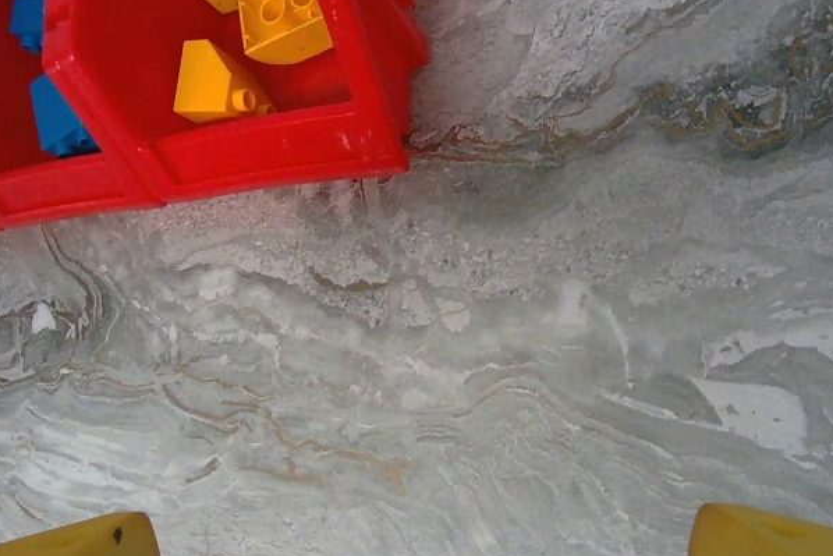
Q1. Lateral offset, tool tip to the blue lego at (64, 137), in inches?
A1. 6.9 in left

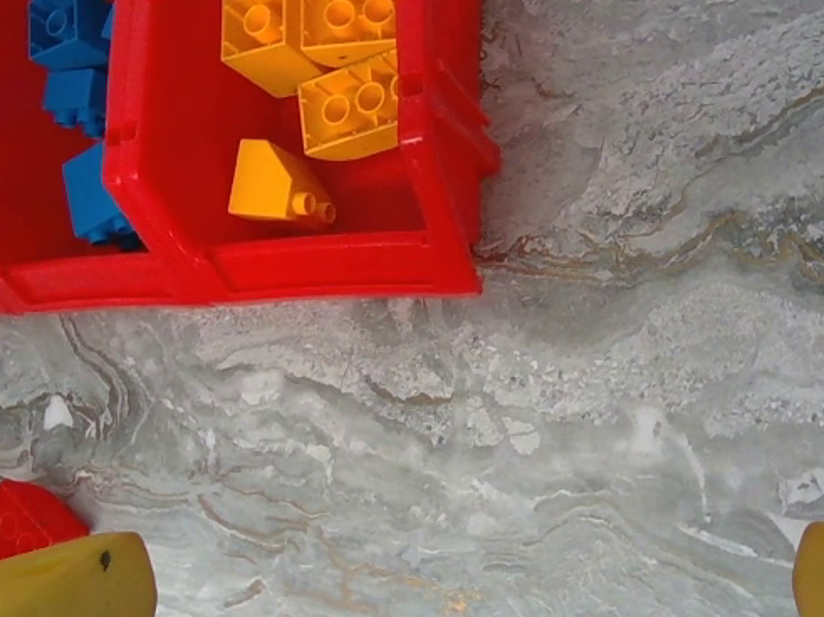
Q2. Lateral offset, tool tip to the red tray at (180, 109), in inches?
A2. 4.3 in left

